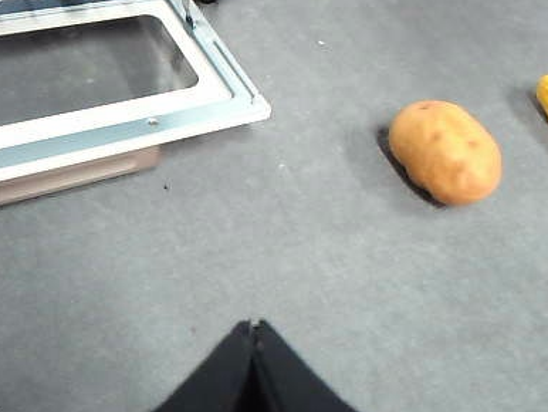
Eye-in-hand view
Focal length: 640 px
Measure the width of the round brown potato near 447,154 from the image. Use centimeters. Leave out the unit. 6.1
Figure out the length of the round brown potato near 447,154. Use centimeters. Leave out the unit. 8.9
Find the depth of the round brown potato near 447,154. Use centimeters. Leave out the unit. 45.5
